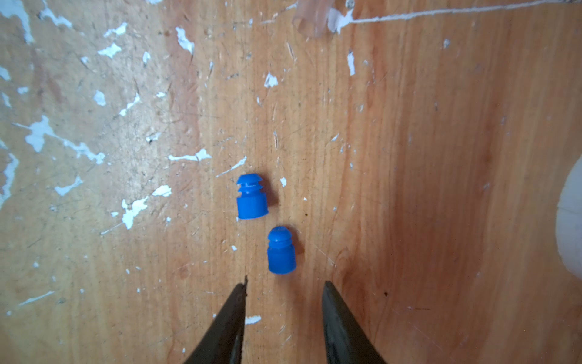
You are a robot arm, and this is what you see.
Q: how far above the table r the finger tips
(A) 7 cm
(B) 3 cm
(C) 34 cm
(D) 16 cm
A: (B) 3 cm
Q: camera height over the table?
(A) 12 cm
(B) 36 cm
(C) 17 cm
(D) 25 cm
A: (A) 12 cm
